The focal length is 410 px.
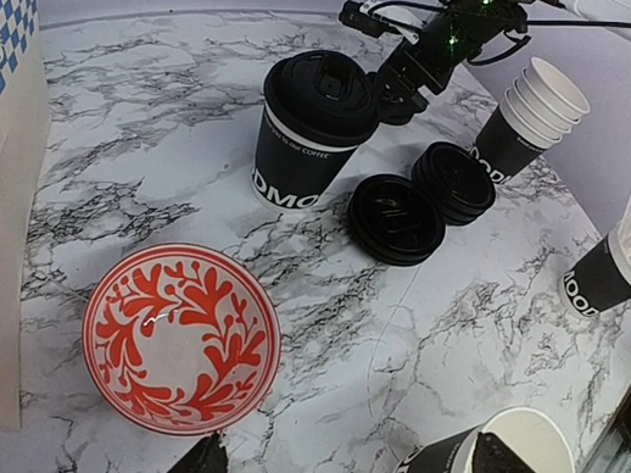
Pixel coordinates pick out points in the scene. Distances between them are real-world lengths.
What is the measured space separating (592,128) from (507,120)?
0.30 m

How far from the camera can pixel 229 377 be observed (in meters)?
0.25

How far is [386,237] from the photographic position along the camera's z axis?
13.68 inches

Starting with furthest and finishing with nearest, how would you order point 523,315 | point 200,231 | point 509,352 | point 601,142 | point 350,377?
point 601,142, point 523,315, point 509,352, point 200,231, point 350,377

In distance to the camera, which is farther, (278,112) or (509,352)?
(509,352)

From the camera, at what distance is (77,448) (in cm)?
20.8

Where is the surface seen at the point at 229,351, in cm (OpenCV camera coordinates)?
(-5.7, 7.5, 26.0)

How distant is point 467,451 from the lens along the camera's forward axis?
179 millimetres

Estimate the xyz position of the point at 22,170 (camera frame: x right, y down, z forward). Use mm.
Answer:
(-222, -50, 255)

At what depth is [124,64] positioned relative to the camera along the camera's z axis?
40.0cm

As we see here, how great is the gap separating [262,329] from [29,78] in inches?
10.06

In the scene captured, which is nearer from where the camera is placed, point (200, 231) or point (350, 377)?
point (350, 377)

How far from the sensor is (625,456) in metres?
0.33

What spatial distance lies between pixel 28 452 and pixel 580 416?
1.606 feet

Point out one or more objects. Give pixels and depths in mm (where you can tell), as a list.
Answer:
- straw cup (630, 268): 332 mm
- open cup (520, 456)
- red bowl (179, 338): 258 mm

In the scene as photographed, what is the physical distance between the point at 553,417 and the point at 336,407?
0.758 ft

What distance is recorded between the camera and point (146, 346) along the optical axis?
0.806ft

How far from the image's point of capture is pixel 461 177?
1.307 feet
